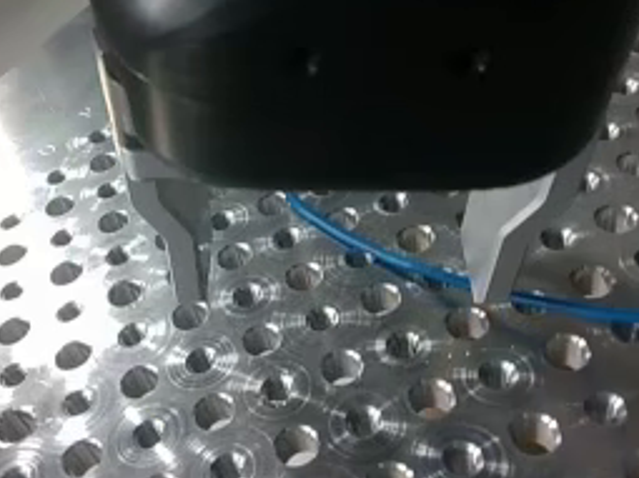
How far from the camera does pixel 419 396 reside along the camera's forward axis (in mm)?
154

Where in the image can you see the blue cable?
(622, 314)

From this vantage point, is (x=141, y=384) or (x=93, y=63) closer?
(x=141, y=384)

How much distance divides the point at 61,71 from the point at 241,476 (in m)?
0.179

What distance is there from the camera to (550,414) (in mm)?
146

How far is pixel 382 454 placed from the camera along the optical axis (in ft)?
0.479

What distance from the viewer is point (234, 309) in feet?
0.581

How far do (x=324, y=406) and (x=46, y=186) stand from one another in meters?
0.117

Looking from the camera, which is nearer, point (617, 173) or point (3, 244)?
point (617, 173)

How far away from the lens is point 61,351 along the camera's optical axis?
0.177 meters

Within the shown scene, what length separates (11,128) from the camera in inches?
9.77

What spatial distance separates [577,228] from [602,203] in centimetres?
1.0

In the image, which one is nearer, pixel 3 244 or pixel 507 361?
pixel 507 361

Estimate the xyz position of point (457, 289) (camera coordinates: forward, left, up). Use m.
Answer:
(0.171, -0.031, -0.011)

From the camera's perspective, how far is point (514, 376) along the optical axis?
0.502ft

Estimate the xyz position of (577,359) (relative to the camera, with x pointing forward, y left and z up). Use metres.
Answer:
(0.154, -0.051, -0.024)

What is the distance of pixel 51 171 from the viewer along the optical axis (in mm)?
228

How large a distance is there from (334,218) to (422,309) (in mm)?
37
